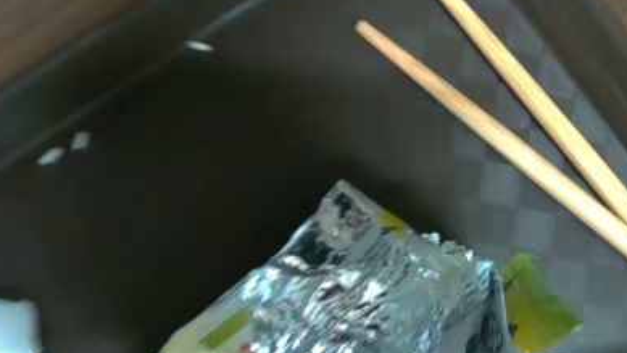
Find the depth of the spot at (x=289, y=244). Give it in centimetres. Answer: Around 15.1 centimetres.
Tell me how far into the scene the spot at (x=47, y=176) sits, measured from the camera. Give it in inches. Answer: Around 6.7 inches.
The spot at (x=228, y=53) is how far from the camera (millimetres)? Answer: Around 171 millimetres.
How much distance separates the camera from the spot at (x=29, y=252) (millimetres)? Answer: Around 167 millimetres.
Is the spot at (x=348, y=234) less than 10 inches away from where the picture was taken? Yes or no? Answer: Yes.
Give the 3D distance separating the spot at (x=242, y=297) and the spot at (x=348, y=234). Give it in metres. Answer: Around 0.034 metres.
